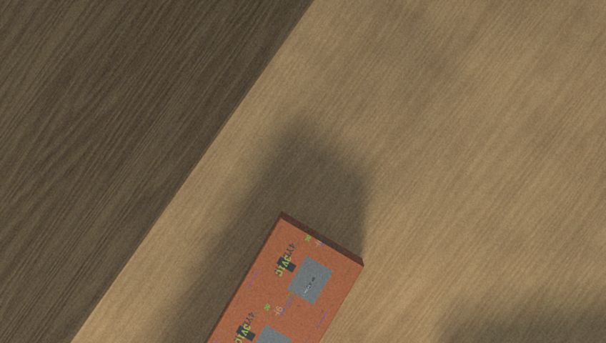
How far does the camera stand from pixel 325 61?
1.732 m

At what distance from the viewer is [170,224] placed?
173.7 cm

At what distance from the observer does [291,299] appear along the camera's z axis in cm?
167.3

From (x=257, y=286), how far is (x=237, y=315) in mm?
24

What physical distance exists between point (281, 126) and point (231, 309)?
14.7 centimetres

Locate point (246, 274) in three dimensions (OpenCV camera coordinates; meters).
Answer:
(-0.040, 0.072, 1.686)

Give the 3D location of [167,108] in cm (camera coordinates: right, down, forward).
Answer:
(-14.7, -6.9, 259.4)

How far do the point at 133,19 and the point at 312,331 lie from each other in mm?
975

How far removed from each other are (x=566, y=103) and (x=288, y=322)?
261 mm

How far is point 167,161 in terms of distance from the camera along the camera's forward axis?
2.597 m

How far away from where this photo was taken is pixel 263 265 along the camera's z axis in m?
1.672

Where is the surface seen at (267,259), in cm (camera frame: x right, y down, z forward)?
(-2.5, 6.2, 167.2)

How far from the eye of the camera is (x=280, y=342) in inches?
65.92

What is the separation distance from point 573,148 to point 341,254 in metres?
0.196

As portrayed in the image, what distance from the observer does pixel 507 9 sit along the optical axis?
1730 millimetres

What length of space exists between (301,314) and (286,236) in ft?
0.181

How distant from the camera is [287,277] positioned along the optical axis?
5.486ft

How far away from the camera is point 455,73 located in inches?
68.20
